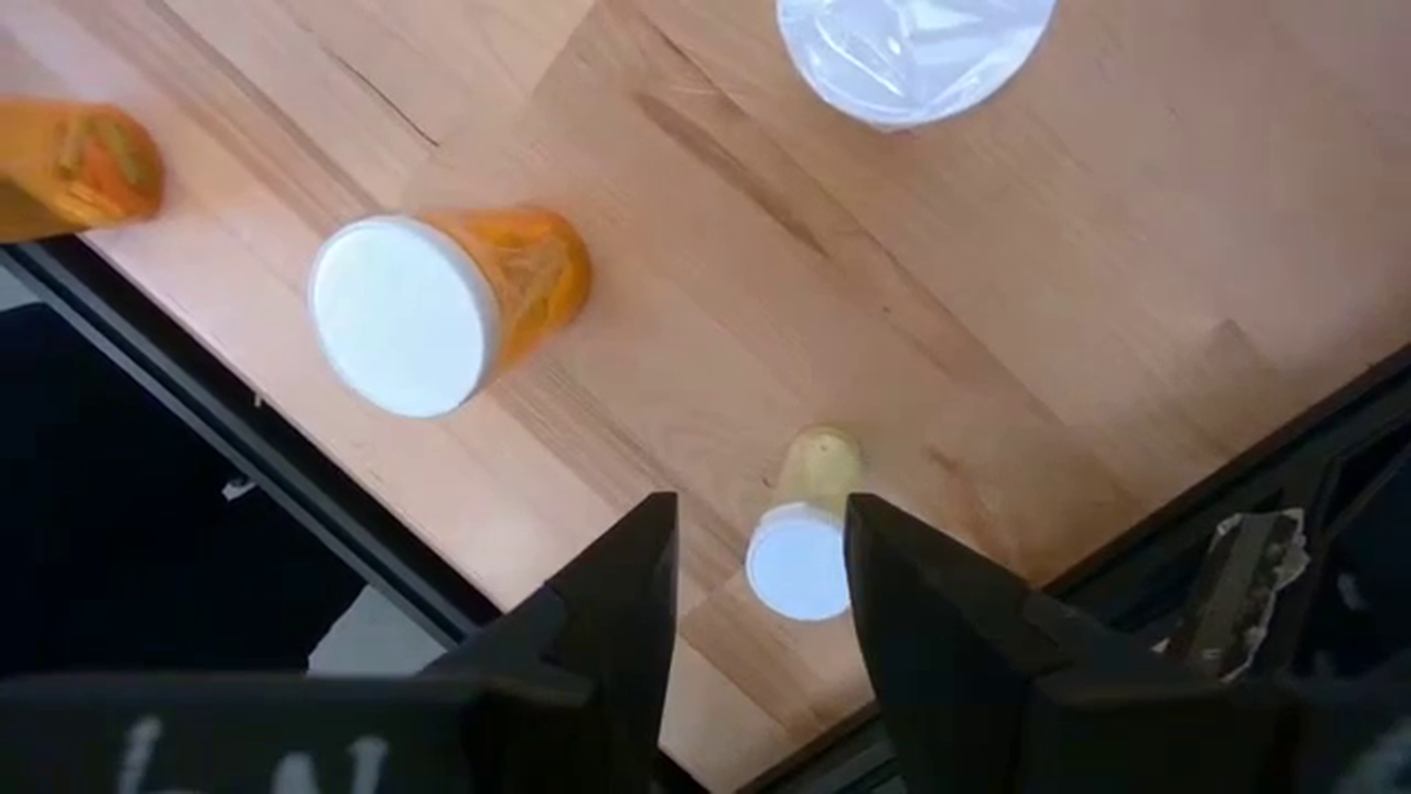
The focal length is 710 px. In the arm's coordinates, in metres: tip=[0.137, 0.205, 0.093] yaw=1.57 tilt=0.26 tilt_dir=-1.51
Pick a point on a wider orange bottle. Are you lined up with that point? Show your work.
Wider orange bottle: pixel (80, 164)
Spot straight below the gripper: (832, 338)
Offset right in the image ≈ -0.219 m
Offset up in the image ≈ 0.045 m
Image right, in the arm's axes = (cos(yaw), sin(yaw)) = (cos(1.57), sin(1.57)) = (0.001, 1.000)
Image up, in the arm's axes = (-sin(yaw), cos(yaw)) = (-1.000, 0.001)
Move = offset right · image right + offset up · image up = -0.219 · (0.001, 1.000) + 0.045 · (-1.000, 0.001) = (-0.045, -0.219) m
Target = tip + move = (0.137, 0.205) + (-0.045, -0.219) = (0.092, -0.014) m
Distance to move = √((-0.045)² + (-0.219)²) = 0.224 m
Lined up (within 0.02 m)? 0.224 ≥ 0.02, so no
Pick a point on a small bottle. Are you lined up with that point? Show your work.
Small bottle: pixel (796, 570)
Spot straight below the gripper: (832, 338)
Offset right in the image ≈ 0.000 m
Offset up in the image ≈ -0.035 m
Image right, in the arm's axes = (cos(yaw), sin(yaw)) = (cos(1.57), sin(1.57)) = (0.001, 1.000)
Image up, in the arm's axes = (-sin(yaw), cos(yaw)) = (-1.000, 0.001)
Move = offset right · image right + offset up · image up = 0.000 · (0.001, 1.000) + (-0.035) · (-1.000, 0.001) = (0.035, 0.000) m
Target = tip + move = (0.137, 0.205) + (0.035, 0.000) = (0.172, 0.205) m
Distance to move = √(0.035² + 0.000²) = 0.035 m
Lined up (within 0.02 m)? 0.035 ≥ 0.02, so no
